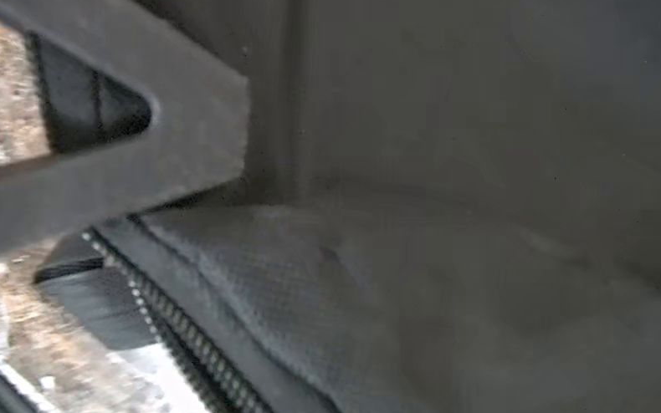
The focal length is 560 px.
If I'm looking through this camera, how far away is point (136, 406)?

About 0.357 meters.

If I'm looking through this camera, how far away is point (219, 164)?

About 0.093 meters.

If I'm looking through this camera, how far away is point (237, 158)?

About 0.095 meters.

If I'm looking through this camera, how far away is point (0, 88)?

About 0.384 meters.

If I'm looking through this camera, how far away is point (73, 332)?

About 0.367 meters.

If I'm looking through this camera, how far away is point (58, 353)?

About 0.368 meters.

